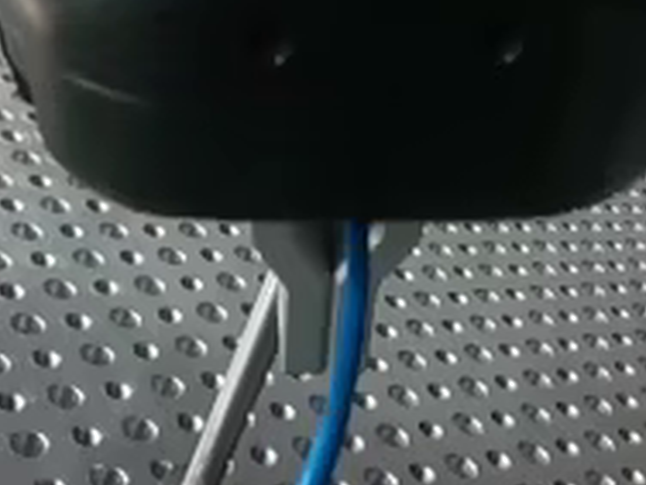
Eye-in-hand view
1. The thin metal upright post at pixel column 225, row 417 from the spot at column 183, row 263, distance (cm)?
11.3cm
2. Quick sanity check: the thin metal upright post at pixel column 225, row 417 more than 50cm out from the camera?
no
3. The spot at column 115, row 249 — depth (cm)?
31.1cm
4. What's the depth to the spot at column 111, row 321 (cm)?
28.2cm
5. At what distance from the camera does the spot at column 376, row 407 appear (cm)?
29.0cm
